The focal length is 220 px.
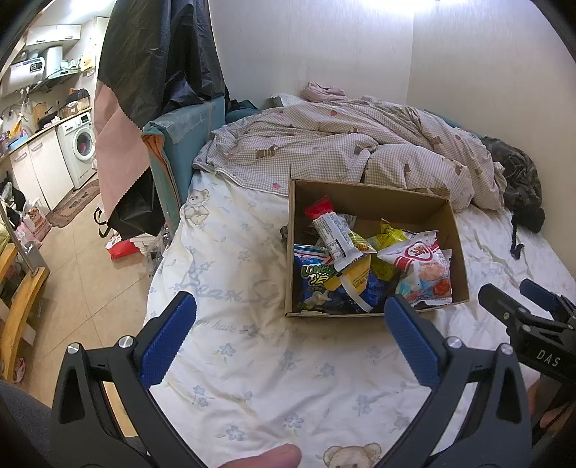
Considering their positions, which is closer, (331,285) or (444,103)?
(331,285)

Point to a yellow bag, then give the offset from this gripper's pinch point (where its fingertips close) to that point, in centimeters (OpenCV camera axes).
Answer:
(391, 236), offset (15.5, -2.6, 18.3)

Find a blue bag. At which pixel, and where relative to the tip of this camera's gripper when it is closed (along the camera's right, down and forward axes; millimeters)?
[317, 284], offset (38, 38, 161)

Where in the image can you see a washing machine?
(81, 144)

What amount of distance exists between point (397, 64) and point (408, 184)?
5.186ft

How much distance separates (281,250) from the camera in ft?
1.39

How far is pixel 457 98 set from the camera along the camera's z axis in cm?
102.6

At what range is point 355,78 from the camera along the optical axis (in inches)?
54.05

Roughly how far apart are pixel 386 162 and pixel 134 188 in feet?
2.69

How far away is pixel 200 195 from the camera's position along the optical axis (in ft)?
1.80

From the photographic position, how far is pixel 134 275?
0.86m

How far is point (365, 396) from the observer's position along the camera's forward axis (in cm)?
21.7

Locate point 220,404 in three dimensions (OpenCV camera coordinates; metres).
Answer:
(-0.085, 0.214, 0.202)

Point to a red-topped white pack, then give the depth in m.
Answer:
(331, 230), 0.300 m

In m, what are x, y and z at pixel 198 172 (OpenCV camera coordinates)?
(-0.288, -0.183, 0.640)

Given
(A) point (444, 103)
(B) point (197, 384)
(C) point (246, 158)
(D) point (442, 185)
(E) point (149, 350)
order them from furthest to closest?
(A) point (444, 103) → (C) point (246, 158) → (D) point (442, 185) → (B) point (197, 384) → (E) point (149, 350)

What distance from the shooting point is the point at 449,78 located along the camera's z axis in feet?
3.28

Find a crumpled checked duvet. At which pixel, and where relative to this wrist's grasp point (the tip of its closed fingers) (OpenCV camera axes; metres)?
(342, 144), offset (0.151, -0.281, 0.456)

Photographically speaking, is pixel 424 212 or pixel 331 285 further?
pixel 424 212

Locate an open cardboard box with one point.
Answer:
(364, 191)

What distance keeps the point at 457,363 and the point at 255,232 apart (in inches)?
17.11

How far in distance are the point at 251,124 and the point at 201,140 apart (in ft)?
0.61

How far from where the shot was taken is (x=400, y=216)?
0.38m
